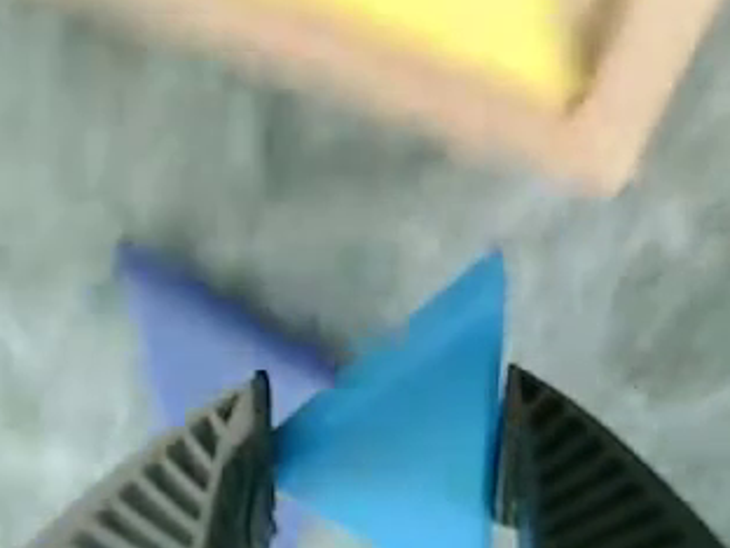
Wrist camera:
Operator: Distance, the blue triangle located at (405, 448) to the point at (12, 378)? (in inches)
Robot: 3 in
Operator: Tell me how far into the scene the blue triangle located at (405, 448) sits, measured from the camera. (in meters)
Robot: 0.12 m
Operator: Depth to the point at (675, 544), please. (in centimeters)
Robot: 10 cm
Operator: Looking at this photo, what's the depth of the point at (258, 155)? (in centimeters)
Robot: 16 cm
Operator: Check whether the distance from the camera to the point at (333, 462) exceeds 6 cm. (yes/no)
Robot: yes
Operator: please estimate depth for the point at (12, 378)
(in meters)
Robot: 0.18 m
